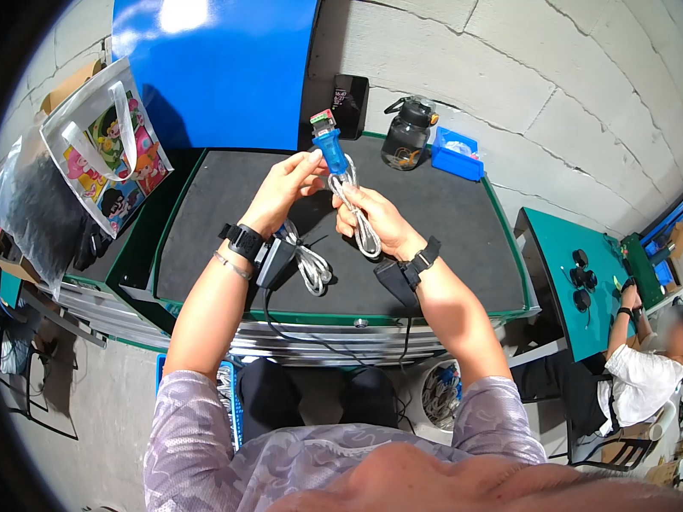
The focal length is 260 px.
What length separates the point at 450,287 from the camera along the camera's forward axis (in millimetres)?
345

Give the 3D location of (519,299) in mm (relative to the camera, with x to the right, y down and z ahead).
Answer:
(343, 87, 421)

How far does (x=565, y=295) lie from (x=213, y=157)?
3.546 ft

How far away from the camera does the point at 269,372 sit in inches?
24.57

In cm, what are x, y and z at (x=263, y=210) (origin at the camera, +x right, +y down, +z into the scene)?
(-10.0, -5.8, 32.2)

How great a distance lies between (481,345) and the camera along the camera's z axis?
1.041 ft

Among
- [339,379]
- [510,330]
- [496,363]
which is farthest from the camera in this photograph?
[510,330]

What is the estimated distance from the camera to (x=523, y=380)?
1.077 meters

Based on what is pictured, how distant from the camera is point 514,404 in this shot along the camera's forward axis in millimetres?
246

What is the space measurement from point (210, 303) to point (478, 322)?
0.355m

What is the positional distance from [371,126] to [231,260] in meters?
0.487

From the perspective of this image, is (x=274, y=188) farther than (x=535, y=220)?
No

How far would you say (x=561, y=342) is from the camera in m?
0.607

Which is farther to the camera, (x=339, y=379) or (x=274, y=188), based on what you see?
(x=339, y=379)

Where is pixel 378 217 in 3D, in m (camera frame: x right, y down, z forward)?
(0.047, -0.050, 0.339)

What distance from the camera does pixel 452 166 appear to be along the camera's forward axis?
0.559m

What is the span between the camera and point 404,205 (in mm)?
533

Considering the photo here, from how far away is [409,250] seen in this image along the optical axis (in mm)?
360

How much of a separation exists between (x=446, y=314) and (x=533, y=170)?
0.693 m

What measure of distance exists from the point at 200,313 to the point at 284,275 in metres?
0.134

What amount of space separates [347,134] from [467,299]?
0.471 meters

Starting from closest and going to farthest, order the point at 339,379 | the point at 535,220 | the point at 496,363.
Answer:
the point at 496,363 < the point at 535,220 < the point at 339,379

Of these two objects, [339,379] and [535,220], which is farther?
[339,379]
